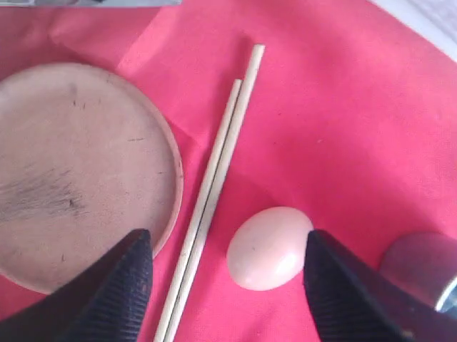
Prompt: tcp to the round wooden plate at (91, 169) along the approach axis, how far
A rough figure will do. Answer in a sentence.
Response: Projected onto the approach axis, the distance from the fingertips to the round wooden plate at (91, 169) comes to 11 centimetres.

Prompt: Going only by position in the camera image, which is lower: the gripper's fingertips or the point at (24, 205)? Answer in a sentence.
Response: In the camera image, the gripper's fingertips appear lower than the point at (24, 205).

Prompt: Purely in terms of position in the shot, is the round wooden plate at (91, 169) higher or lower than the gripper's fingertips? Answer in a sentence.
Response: In the shot, the round wooden plate at (91, 169) appears higher than the gripper's fingertips.

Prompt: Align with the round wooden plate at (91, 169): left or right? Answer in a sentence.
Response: In this image, the round wooden plate at (91, 169) sits on the gripper's left.

